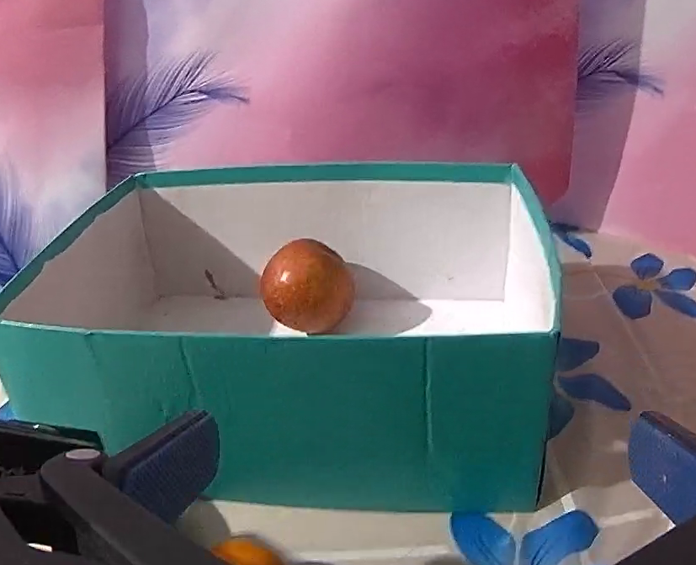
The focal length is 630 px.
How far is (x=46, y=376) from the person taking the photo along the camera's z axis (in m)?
0.286

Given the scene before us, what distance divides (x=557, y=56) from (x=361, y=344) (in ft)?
1.078

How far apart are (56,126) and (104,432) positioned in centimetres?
29.8

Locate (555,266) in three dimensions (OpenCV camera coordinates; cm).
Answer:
(9.7, -0.7, 28.6)

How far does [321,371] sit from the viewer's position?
0.257 metres

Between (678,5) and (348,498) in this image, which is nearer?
(348,498)

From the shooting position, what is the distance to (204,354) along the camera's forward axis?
0.854ft

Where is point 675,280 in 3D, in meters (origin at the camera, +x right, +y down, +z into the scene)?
(0.265, -0.001, 0.462)

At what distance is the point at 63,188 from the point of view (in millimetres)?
495

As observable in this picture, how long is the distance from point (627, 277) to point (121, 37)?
0.463 meters

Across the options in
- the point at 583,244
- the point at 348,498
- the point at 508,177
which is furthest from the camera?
the point at 583,244

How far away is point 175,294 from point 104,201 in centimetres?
11.0

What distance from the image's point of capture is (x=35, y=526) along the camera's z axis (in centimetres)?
8.1

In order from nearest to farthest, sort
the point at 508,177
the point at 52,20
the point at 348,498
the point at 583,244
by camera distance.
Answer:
the point at 348,498, the point at 508,177, the point at 52,20, the point at 583,244

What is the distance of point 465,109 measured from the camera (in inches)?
18.44

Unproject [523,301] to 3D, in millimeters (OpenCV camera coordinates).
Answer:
(112, 12, 390)

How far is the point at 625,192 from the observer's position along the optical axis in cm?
52.1

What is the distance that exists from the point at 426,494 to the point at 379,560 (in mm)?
39

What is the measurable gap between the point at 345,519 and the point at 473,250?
0.221 m

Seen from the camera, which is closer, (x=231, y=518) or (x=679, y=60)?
(x=231, y=518)

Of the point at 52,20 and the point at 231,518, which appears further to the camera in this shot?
the point at 52,20

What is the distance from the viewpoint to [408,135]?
1.563ft

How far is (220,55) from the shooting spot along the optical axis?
468 millimetres
